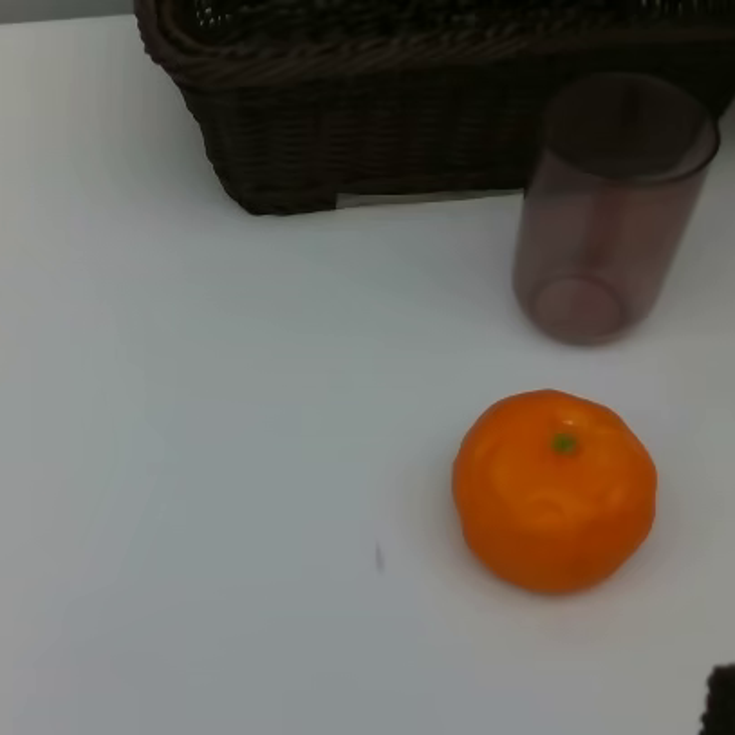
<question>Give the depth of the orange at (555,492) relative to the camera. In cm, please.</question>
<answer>39</answer>
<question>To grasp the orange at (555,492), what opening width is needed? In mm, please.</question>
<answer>74</answer>
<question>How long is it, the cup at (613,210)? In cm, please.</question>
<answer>11</answer>
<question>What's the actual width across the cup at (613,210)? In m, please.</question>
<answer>0.07</answer>
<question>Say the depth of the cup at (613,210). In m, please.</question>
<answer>0.43</answer>
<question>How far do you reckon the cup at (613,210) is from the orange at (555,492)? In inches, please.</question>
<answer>5</answer>
